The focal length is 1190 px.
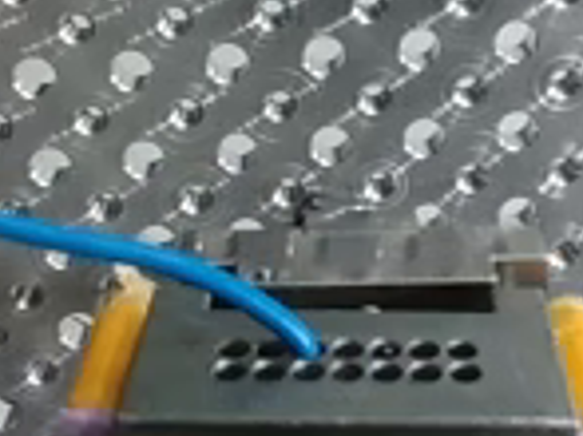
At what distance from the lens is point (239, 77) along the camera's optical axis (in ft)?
0.793

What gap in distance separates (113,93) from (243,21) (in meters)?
0.031

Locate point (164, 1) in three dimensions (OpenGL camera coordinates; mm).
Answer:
(-25, 43, -235)

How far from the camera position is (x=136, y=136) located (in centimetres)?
24.7

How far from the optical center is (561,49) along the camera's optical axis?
0.786ft

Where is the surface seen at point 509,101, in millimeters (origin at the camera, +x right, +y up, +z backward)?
(45, 24, -244)

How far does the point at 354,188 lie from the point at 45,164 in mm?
65

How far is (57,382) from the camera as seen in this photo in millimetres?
271

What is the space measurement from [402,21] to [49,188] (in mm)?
82

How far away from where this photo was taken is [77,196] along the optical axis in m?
0.253

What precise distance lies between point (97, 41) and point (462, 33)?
0.073 m

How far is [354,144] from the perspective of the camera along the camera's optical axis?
24.8 centimetres

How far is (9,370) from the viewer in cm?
27.0

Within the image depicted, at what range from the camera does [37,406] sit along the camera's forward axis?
0.896ft

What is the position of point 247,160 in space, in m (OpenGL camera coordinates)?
(-0.009, 0.012, -0.250)

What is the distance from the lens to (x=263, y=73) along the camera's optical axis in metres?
0.242
